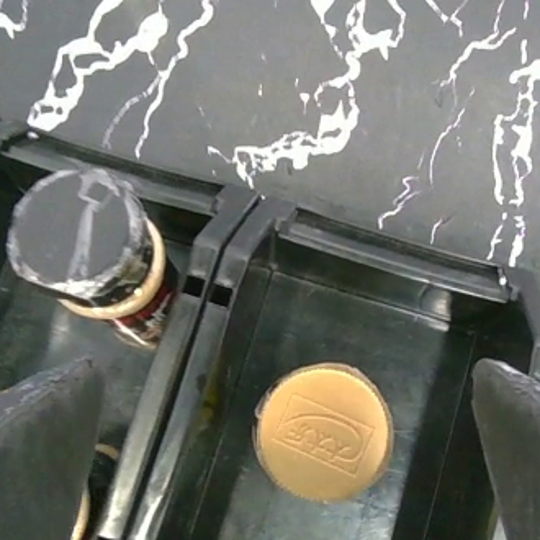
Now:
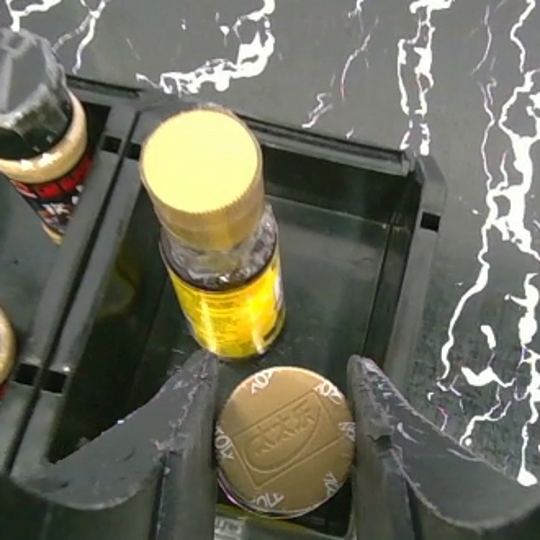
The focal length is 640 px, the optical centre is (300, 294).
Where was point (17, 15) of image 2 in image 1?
[81, 73]
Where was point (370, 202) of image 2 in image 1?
[459, 313]
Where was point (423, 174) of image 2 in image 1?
[532, 324]
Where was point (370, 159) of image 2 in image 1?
[466, 276]
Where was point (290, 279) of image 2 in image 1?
hidden
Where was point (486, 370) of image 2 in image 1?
out of view
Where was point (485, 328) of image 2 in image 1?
out of view
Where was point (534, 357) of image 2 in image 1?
out of view
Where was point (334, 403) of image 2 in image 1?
moved
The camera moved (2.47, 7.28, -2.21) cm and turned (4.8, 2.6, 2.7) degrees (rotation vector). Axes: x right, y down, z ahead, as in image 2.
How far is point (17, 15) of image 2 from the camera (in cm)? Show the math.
Match in image 1: (81, 73)
Lens distortion: small
Corrected for the turn = (81, 73) rotated by (-4.8, -2.6, -2.7) degrees = (45, 139)
Disparity in y = 139 - 15 = 124 px
Pixels from centre = 139 - 294 = -155 px
Depth = (focal length * move down - pixels from centre * move ahead) / disparity = (640 * 7.28 - (-155) * (-2.21)) / 124 = (4659.2 - 342.55) / 124 = 4316.65 / 124 = 34.8 cm
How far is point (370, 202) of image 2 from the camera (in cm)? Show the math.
Match in image 1: (459, 313)
Lens distortion: small
Corrected for the turn = (459, 313) rotated by (-4.8, -2.6, -2.7) degrees = (431, 360)
Disparity in y = 360 - 202 = 158 px
Pixels from centre = 360 - 294 = 66 px
Depth = (focal length * move down - pixels from centre * move ahead) / disparity = (640 * 7.28 - 66 * (-2.21)) / 158 = (4659.2 - (-145.86)) / 158 = 4805.06 / 158 = 30.4 cm
